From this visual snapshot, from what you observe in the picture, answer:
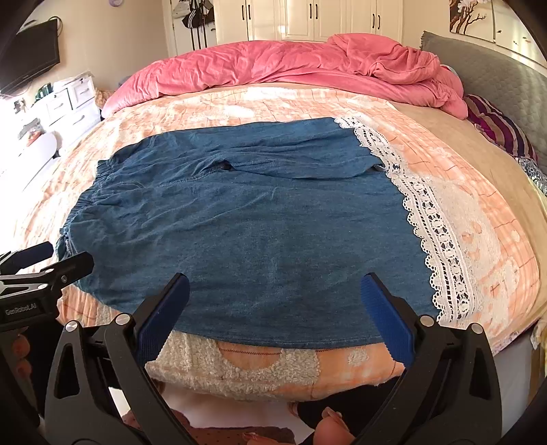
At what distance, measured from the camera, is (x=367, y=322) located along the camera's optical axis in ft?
0.45

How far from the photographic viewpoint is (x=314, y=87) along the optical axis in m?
0.65

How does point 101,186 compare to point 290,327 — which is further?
point 101,186

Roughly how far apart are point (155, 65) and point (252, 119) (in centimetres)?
76.1

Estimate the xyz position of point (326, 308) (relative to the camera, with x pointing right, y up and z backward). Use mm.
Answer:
(41, -69, -148)

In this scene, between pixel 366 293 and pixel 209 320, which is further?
pixel 209 320

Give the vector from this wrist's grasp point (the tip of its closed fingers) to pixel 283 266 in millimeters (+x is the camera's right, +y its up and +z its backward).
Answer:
(7, -3, -45)

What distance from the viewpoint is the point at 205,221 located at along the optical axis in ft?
0.68

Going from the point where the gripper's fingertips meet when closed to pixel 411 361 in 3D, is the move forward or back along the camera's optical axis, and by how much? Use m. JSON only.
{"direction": "back", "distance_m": 0.081}

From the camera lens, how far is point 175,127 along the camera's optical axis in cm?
42.2

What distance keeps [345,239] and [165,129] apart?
1.504ft

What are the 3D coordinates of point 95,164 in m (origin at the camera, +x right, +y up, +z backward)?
(-0.410, 0.125, -0.346)

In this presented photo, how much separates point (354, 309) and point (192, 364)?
140 mm

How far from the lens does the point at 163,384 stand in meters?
0.12

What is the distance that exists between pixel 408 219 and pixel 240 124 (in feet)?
1.18

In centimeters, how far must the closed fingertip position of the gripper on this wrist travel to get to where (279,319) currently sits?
4.2

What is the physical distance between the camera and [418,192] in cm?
21.3

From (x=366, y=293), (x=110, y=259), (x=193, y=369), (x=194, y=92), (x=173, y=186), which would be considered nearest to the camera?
(x=366, y=293)

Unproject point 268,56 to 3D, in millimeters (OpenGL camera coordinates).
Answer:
(-19, 656, -671)

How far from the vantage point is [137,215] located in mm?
217

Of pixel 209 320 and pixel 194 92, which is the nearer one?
pixel 209 320

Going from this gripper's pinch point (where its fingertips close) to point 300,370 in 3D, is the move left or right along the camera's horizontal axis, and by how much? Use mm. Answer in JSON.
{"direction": "right", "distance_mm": 20}

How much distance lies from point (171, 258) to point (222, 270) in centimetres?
5.4

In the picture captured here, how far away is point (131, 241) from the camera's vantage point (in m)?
0.19

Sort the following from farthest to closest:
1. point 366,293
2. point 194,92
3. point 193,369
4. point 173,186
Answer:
point 194,92
point 173,186
point 193,369
point 366,293

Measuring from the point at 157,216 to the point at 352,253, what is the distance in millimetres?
210

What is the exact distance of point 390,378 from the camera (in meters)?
0.12
